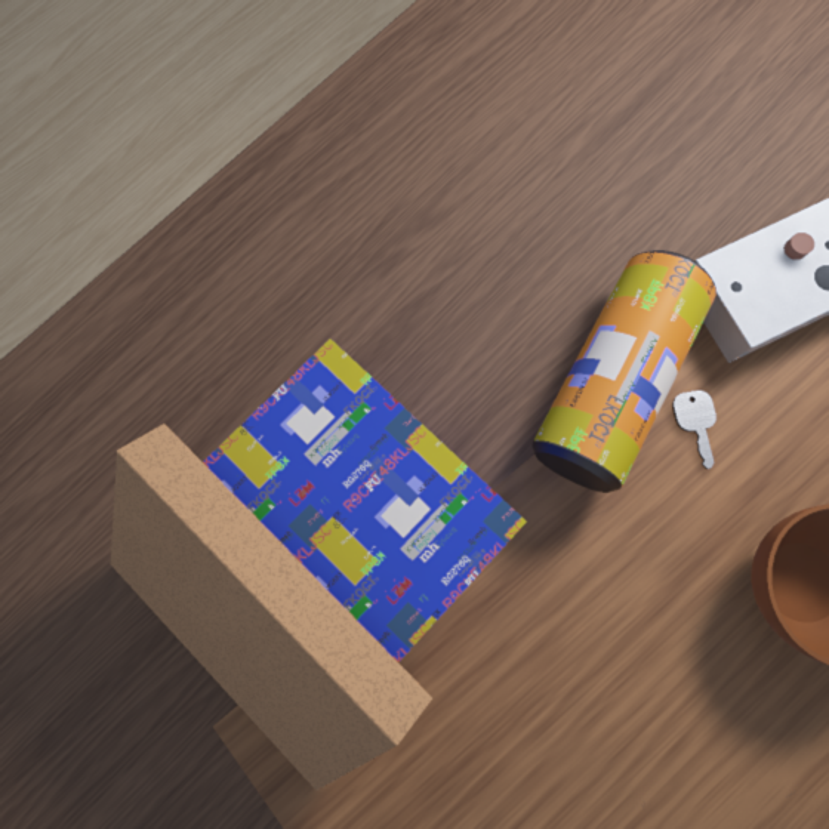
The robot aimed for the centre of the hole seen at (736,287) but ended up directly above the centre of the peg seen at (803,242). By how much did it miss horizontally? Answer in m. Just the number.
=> 0.044
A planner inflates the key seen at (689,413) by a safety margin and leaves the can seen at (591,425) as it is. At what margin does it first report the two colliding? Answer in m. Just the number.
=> 0.017
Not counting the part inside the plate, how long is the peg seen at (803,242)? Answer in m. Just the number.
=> 0.008
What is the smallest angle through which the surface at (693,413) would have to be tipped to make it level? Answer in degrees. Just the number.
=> 0
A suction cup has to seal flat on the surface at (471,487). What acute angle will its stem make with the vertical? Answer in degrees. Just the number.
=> 0
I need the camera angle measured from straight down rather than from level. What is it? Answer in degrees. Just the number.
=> 13
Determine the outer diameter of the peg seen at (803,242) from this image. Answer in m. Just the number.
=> 0.014
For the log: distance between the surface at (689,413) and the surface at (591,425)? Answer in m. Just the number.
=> 0.088
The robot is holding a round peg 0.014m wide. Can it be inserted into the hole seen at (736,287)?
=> no
